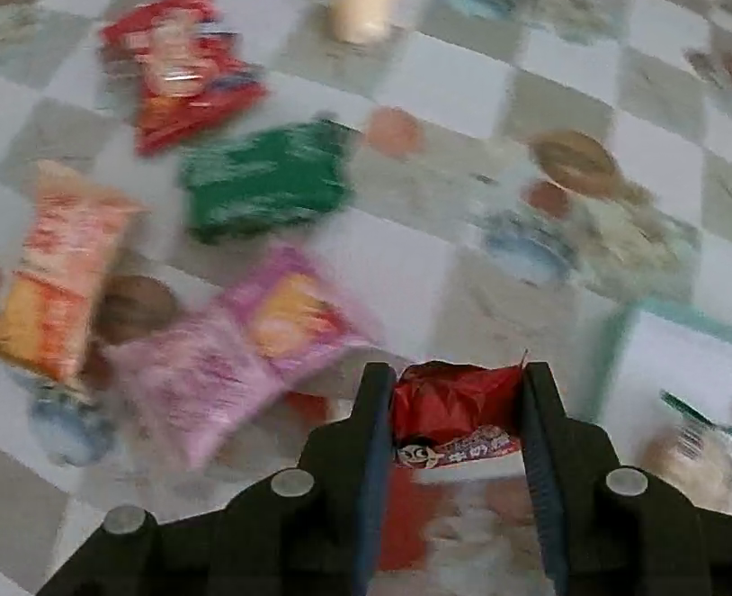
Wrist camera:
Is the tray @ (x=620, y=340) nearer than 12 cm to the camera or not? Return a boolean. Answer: False
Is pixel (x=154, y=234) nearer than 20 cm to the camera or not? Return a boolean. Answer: False
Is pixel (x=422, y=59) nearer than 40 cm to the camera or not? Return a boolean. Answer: True
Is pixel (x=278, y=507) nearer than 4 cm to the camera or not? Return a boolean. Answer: False
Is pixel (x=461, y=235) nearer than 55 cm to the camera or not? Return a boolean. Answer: True
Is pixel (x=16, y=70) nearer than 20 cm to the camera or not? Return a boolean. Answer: False
